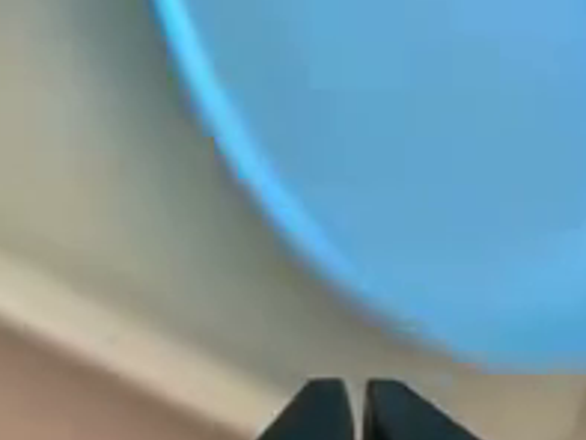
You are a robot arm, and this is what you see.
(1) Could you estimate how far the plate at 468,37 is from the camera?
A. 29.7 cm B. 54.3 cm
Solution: A.
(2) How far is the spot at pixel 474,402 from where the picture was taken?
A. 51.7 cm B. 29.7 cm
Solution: B.
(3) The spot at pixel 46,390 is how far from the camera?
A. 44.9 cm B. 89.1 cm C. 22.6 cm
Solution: C.
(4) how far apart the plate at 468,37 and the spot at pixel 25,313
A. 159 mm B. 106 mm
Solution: A.
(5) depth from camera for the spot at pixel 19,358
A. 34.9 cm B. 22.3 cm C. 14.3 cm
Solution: B.
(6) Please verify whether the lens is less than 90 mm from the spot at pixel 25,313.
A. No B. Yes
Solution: A.
